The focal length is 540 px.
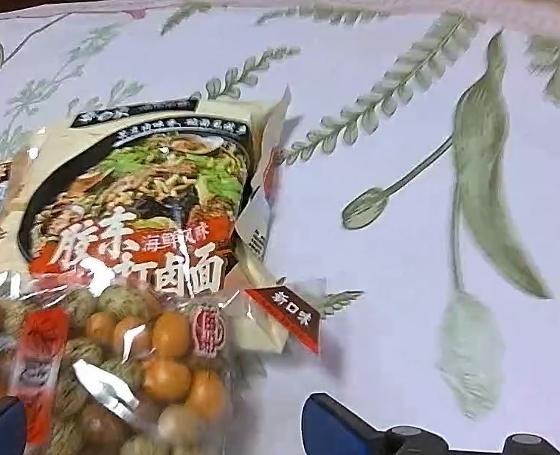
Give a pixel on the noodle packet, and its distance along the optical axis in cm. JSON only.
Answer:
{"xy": [139, 198], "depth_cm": 24.9}

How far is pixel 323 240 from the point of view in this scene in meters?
0.268

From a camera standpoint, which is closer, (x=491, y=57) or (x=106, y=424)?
(x=106, y=424)

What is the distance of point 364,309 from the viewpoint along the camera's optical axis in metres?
0.243

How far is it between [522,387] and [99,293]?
0.615 ft

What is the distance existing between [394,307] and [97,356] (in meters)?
0.129

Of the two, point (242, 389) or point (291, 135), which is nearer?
point (242, 389)

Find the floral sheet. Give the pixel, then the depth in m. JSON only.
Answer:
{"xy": [502, 300], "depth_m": 0.234}

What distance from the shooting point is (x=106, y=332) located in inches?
7.67

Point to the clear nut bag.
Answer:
[96, 405]

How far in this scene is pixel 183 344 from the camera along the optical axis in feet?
0.639

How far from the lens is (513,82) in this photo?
0.312m

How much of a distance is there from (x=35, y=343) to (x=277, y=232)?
0.132 metres

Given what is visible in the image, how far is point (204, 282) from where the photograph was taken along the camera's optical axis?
229 millimetres

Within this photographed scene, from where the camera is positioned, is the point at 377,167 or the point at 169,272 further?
the point at 377,167

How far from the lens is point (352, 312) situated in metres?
0.243

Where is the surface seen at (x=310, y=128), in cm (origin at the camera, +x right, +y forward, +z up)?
(1.8, 31.2, 5.6)

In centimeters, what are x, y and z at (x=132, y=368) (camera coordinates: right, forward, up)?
(-5.2, 18.7, -5.0)

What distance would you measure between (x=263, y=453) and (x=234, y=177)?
4.84 inches

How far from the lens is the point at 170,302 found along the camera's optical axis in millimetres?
225
